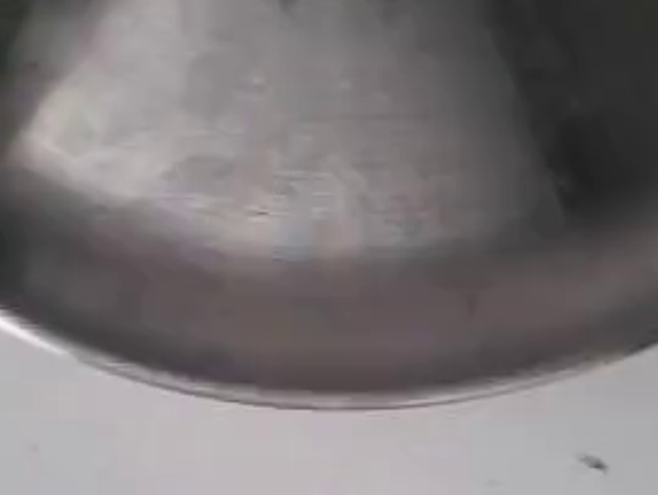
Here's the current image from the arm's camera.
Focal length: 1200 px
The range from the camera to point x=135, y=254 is 23.3 centimetres.
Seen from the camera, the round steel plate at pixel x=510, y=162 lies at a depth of 22.1 centimetres.
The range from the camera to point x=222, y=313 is 23.1 centimetres.
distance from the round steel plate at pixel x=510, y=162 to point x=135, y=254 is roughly 7.4 centimetres
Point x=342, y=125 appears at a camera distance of 22.4 centimetres.
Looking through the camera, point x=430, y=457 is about 23.4 centimetres away.
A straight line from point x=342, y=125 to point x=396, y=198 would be 1.7 centimetres long.
